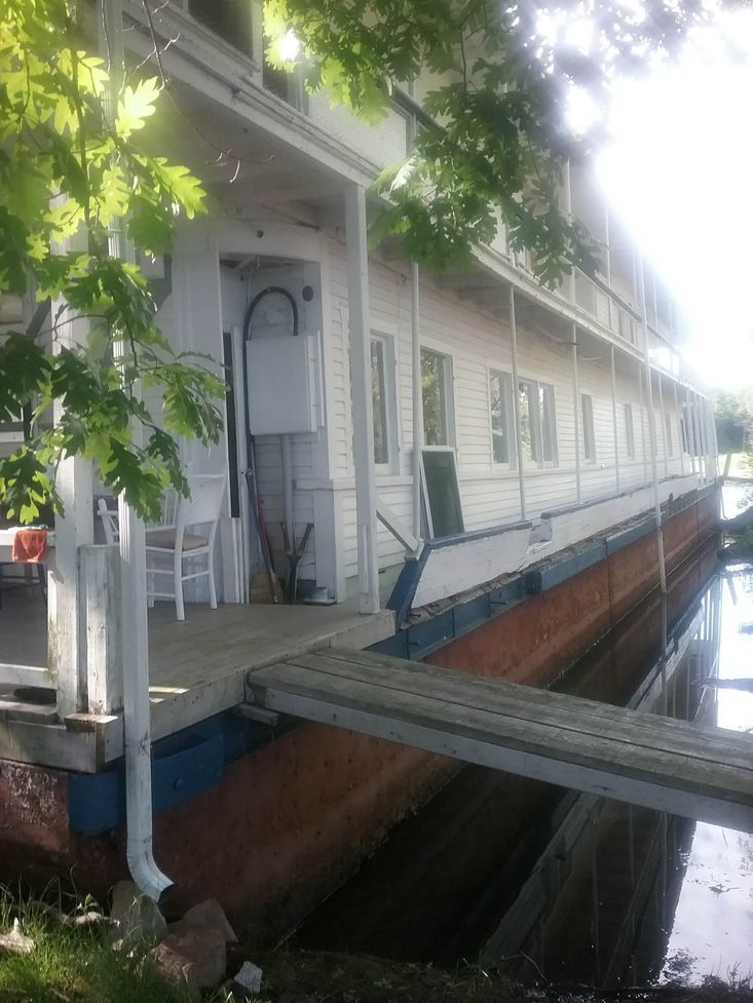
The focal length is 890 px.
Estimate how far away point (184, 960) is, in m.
3.20
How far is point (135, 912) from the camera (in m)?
3.36
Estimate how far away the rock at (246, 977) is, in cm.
327.5
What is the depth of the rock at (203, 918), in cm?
353.5
